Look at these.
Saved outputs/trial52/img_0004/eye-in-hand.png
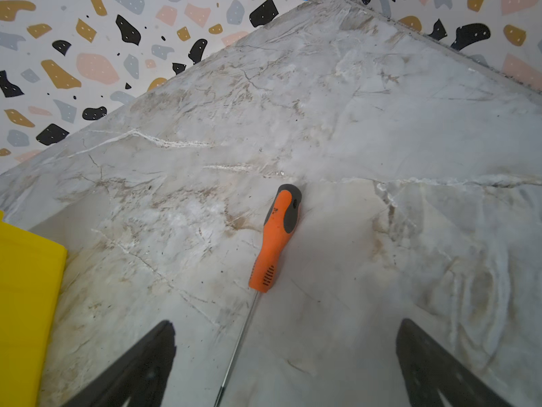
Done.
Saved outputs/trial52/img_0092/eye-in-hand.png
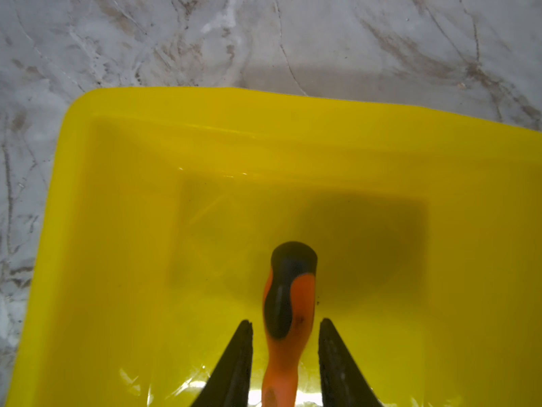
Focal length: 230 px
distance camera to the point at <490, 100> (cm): 14.6
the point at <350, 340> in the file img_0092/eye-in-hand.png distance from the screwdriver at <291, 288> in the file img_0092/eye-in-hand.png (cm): 8.5
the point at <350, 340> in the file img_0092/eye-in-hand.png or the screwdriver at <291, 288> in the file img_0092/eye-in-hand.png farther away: point at <350, 340> in the file img_0092/eye-in-hand.png
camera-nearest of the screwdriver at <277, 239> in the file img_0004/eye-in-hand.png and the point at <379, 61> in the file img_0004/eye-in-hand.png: screwdriver at <277, 239> in the file img_0004/eye-in-hand.png
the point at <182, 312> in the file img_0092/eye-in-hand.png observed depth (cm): 14.4
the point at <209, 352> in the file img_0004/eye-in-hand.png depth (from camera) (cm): 17.2
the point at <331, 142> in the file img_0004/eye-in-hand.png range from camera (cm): 23.1
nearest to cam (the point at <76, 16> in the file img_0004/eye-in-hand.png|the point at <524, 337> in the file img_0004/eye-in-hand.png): point at <524, 337> in the file img_0004/eye-in-hand.png
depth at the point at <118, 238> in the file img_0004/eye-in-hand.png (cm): 27.3
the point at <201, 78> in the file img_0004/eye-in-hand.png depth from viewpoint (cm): 41.1
